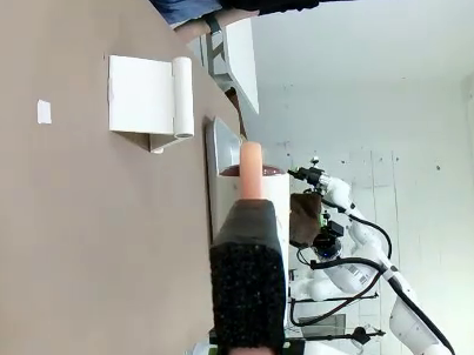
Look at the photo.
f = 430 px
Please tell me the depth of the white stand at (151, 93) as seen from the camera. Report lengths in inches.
Close to 20.8in.
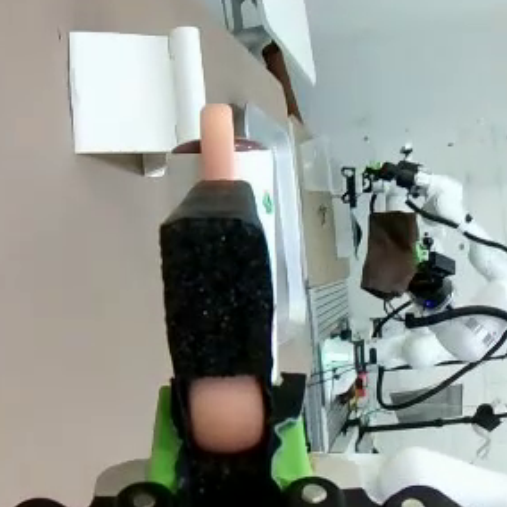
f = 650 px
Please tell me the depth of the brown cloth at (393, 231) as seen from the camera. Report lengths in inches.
Close to 41.9in.
